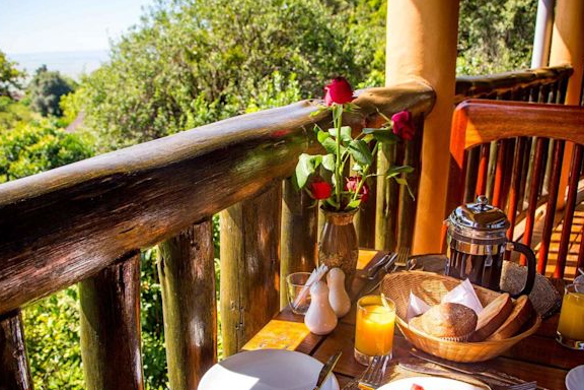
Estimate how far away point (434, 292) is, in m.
1.16
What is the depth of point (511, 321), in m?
1.01
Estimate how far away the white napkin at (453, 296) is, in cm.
116.2
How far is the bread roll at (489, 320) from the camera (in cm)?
102.4
